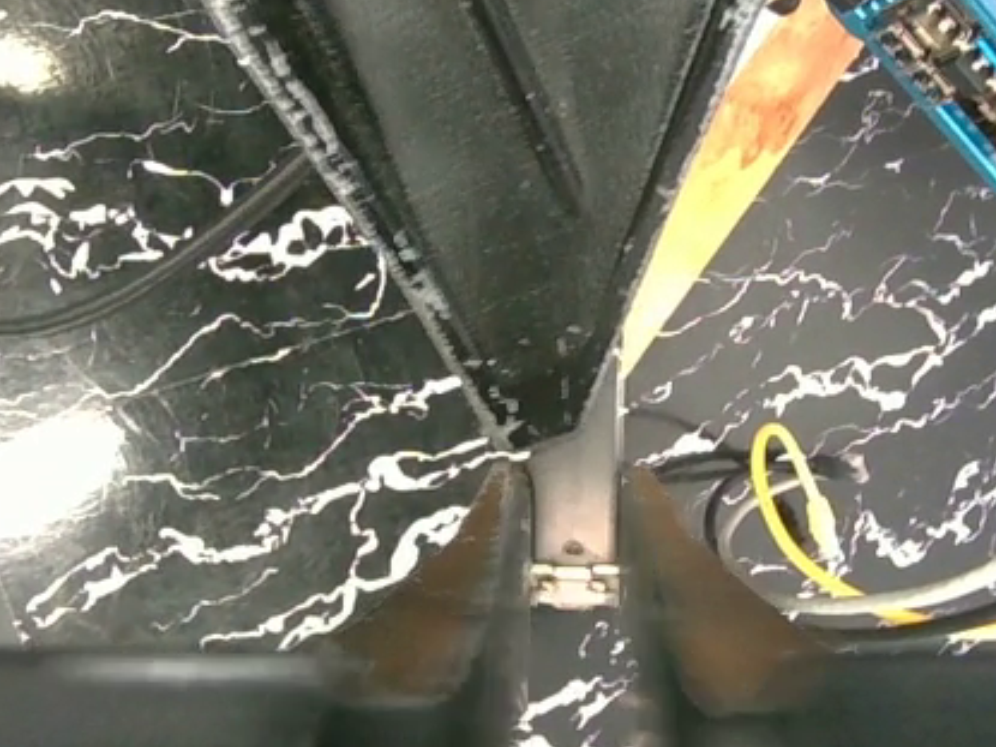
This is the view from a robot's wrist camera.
If the gripper must avoid moving toward the ports @ (937, 46), should it shift right or left in the camera image?
left
After applying np.flipud to the image, which would appear higher, the ports @ (937, 46) or the plug @ (572, 527)?
the plug
If a robot asked for the item further right, in the camera's view, chose wrongly, which did it take, the ports @ (937, 46) or the plug @ (572, 527)?
the plug
Suppose you list the objects from nearest to farthest relative to the camera. Is the plug @ (572, 527) listed later than the ports @ (937, 46)?
no
